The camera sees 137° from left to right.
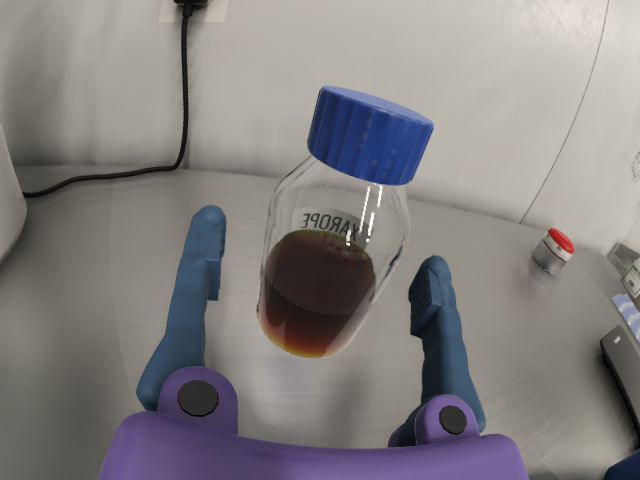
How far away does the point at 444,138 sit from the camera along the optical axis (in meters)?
0.33

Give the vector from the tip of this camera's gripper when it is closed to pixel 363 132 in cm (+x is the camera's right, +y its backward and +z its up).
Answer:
(1.2, 5.4, 4.2)

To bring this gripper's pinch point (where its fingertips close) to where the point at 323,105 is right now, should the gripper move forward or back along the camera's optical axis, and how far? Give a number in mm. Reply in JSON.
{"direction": "back", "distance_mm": 47}

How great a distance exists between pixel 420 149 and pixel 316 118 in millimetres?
40

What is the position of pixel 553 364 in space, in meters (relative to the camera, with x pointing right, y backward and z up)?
(0.242, -0.180, -0.129)

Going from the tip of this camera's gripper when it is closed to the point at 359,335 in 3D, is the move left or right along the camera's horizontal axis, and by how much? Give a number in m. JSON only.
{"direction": "right", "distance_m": 0.025}

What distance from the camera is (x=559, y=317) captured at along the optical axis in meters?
0.24

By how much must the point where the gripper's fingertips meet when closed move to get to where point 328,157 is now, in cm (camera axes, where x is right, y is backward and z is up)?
(0.1, 4.4, 3.6)

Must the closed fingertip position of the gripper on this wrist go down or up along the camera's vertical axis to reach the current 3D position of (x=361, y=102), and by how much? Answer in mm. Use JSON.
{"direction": "up", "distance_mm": 51}

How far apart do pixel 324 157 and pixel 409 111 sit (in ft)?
0.14

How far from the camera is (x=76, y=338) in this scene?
0.367ft

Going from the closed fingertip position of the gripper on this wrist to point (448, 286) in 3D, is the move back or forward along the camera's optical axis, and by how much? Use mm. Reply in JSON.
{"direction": "back", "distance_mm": 18}

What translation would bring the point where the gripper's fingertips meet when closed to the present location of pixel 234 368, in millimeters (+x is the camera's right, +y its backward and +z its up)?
(-52, -2, -67)

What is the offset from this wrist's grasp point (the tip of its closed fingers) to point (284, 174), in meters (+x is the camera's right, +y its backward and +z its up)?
(-0.049, -0.206, 0.093)

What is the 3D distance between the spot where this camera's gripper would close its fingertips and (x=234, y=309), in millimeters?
80

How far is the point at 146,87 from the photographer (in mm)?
232

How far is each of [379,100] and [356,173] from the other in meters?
0.04

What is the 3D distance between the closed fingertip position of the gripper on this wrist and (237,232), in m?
0.12

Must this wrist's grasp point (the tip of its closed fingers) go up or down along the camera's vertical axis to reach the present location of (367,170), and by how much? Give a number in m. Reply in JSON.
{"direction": "up", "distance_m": 0.031}

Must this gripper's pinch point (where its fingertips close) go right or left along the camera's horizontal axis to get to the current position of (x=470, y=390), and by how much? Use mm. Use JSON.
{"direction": "right", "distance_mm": 45}
